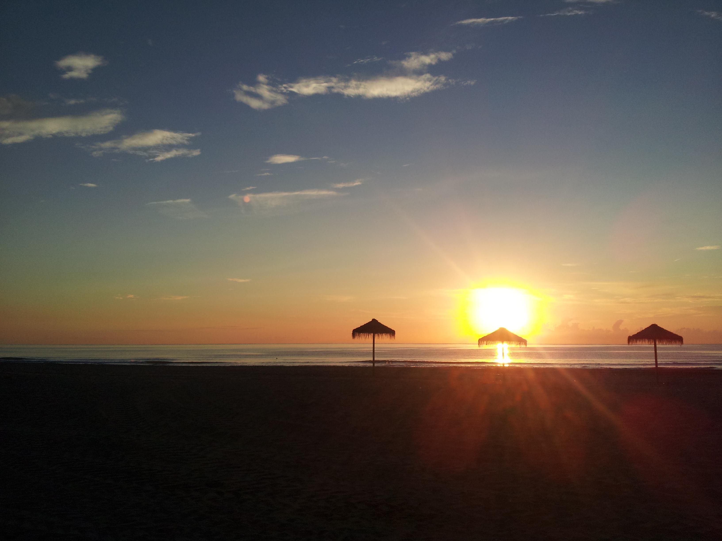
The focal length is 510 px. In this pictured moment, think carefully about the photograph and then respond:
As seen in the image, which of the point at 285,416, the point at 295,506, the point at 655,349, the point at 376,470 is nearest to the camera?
the point at 295,506

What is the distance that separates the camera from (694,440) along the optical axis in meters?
10.1

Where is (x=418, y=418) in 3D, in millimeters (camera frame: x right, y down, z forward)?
(1414, 3633, 12477)

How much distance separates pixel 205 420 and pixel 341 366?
2527 centimetres

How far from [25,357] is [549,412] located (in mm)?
68521

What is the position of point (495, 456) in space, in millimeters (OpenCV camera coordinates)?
(2376, 3301, 9008)

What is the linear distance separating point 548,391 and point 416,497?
40.3 ft

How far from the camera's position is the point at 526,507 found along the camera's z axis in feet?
20.6

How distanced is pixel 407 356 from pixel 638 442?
6879cm

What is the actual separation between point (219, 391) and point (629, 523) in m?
13.9

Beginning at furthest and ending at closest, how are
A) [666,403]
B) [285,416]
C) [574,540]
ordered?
1. [666,403]
2. [285,416]
3. [574,540]

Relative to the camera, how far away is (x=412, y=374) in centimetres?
2603

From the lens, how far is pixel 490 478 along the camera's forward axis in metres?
7.66

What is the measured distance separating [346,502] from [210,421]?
6.56 meters

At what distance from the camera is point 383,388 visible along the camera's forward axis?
17703 mm

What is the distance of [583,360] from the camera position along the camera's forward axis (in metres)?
64.2

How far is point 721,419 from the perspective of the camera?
1227 cm

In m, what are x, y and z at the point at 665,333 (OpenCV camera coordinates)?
(13.68, 2.83, 22.86)

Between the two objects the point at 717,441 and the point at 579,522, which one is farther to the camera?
the point at 717,441

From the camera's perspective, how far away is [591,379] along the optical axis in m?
25.1

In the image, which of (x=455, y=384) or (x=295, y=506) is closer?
(x=295, y=506)

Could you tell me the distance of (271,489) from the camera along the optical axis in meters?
6.99
